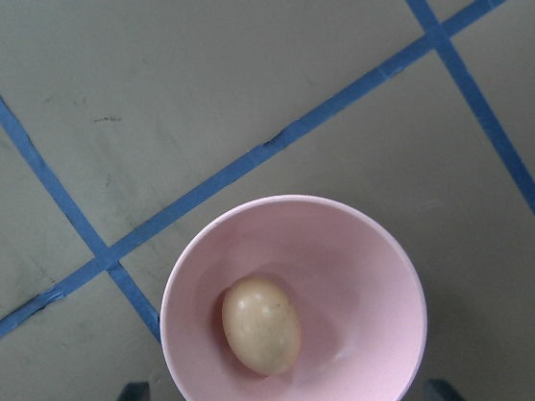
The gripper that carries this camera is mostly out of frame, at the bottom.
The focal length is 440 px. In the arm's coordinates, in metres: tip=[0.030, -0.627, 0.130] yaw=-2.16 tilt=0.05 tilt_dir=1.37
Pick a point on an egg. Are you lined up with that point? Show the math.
Egg: pixel (262, 325)
Spot straight below the gripper: (277, 316)
Gap right in the picture ≈ -0.008 m
Gap up in the picture ≈ -0.006 m
Picture right, in the arm's axes = (cos(yaw), sin(yaw)) = (cos(-2.16), sin(-2.16)) = (-0.556, -0.831)
Picture up, in the arm's axes = (-sin(yaw), cos(yaw)) = (0.831, -0.556)
Move = gap right · picture right + gap up · picture up = -0.008 · (-0.556, -0.831) + (-0.006) · (0.831, -0.556) = (-0.001, 0.010) m
New position = tip + move = (0.030, -0.627) + (-0.001, 0.010) = (0.029, -0.617) m
Length of the move = √((-0.001)² + 0.010²) = 0.010 m
Lined up (within 0.02 m)? 0.010 < 0.02, so yes
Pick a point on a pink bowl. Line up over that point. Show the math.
Pink bowl: pixel (390, 289)
Spot straight below the gripper: (277, 316)
Gap right in the picture ≈ 0.060 m
Gap up in the picture ≈ 0.017 m
Picture right, in the arm's axes = (cos(yaw), sin(yaw)) = (cos(-2.16), sin(-2.16)) = (-0.556, -0.831)
Picture up, in the arm's axes = (-sin(yaw), cos(yaw)) = (0.831, -0.556)
Move = gap right · picture right + gap up · picture up = 0.060 · (-0.556, -0.831) + 0.017 · (0.831, -0.556) = (-0.019, -0.059) m
New position = tip + move = (0.030, -0.627) + (-0.019, -0.059) = (0.011, -0.686) m
Length of the move = √((-0.019)² + (-0.059)²) = 0.062 m
Lined up before the move (within 0.02 m)? 0.062 ≥ 0.02, so no
